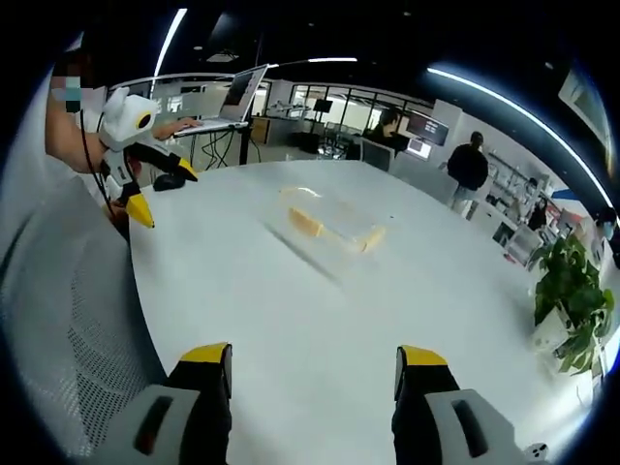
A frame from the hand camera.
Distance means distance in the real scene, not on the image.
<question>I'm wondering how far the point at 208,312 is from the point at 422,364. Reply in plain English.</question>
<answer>The Euclidean distance from the point at 422,364 to the point at 208,312 measures 22.3 centimetres.</answer>
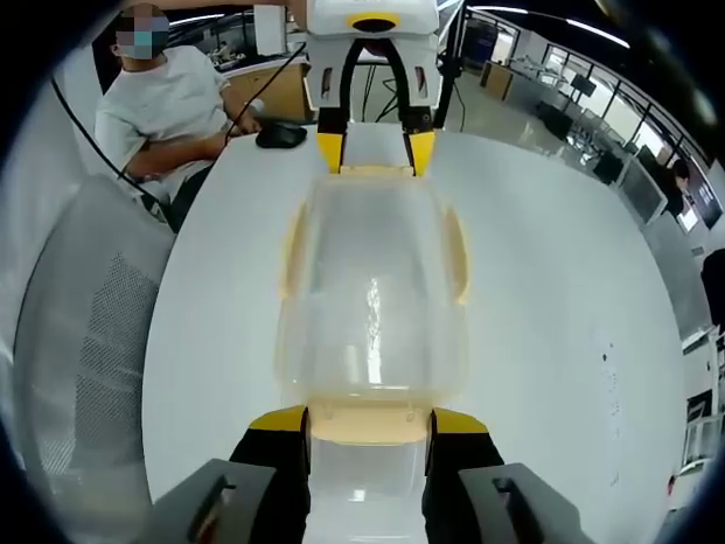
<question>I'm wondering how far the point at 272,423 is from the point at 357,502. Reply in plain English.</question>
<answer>The Euclidean distance from the point at 357,502 to the point at 272,423 measures 14.3 centimetres.</answer>
